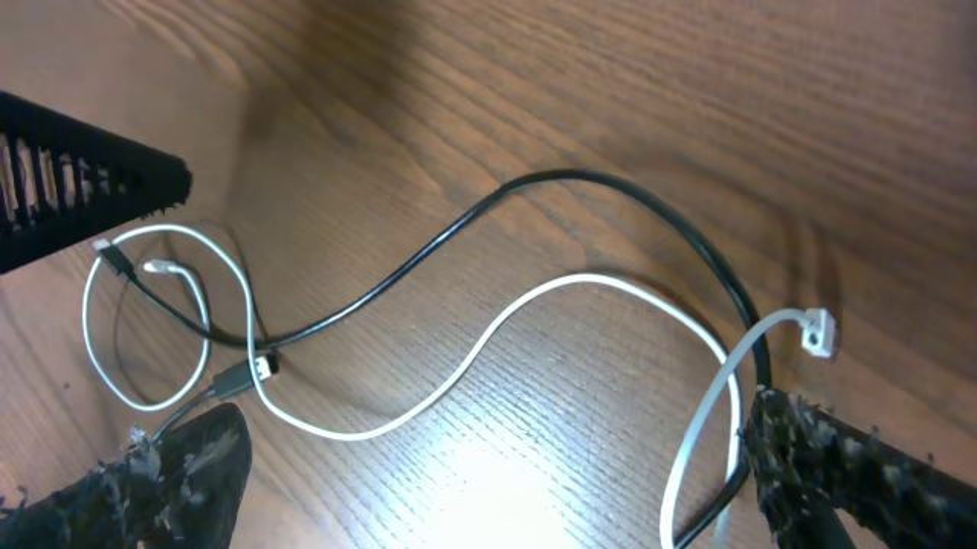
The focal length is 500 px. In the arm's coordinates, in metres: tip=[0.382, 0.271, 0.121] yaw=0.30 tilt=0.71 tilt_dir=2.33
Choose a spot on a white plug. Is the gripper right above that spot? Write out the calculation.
White plug: at (819, 336)
Where the gripper would land: (592, 408)
Error right in the picture ≈ 0.086 m
Error up in the picture ≈ 0.028 m
Picture right, in the arm's axes = (cos(yaw), sin(yaw)) = (cos(0.30), sin(0.30)) = (0.955, 0.296)
Picture up, in the arm's axes = (-sin(yaw), cos(yaw)) = (-0.296, 0.955)
Move = error right × picture right + error up × picture up = 0.086 × (0.955, 0.296) + 0.028 × (-0.296, 0.955) = (0.074, 0.052) m
Target = tip + move = (0.382, 0.271) + (0.074, 0.052) = (0.456, 0.323) m
Distance to move = √(0.074² + 0.052²) = 0.090 m
Lined up (within 0.02 m)? 0.090 ≥ 0.02, so no
